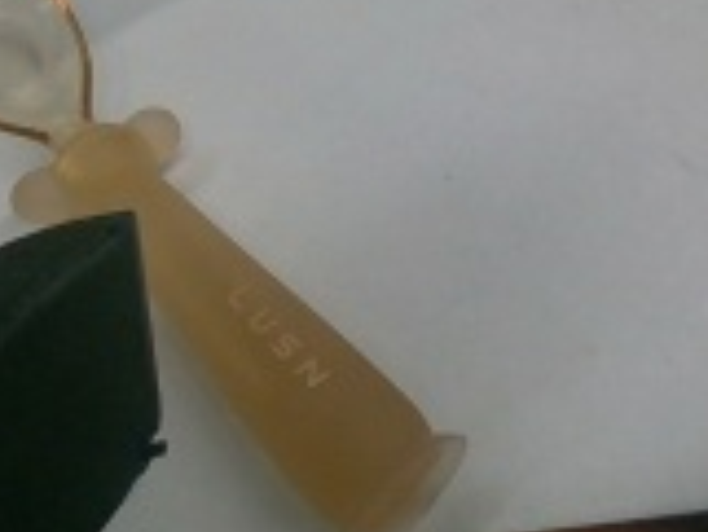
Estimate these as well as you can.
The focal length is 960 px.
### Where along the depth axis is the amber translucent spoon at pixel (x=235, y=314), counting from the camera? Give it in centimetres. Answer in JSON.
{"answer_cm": 13}

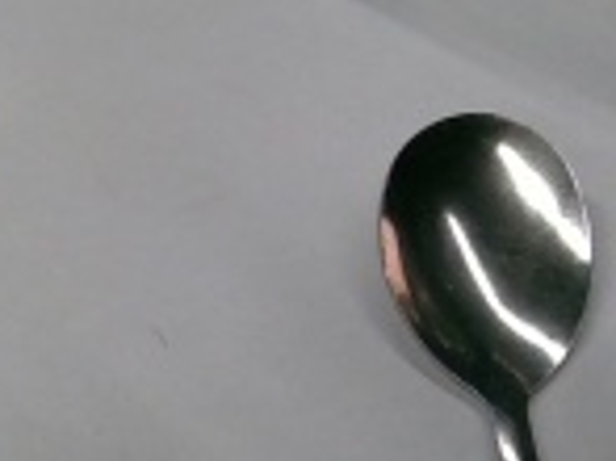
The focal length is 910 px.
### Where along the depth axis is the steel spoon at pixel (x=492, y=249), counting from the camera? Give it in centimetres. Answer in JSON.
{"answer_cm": 16}

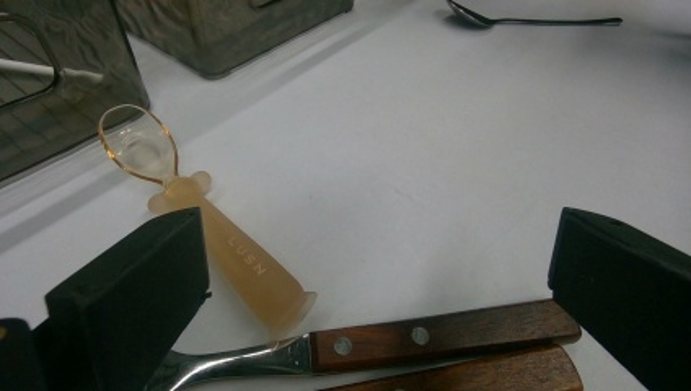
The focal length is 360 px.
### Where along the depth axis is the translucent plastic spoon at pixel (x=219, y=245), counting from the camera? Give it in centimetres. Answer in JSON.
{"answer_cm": 13}

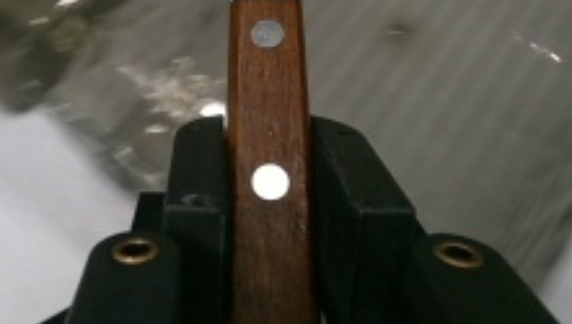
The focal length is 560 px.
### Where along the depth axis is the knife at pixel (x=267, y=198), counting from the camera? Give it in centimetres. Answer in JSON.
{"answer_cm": 9}

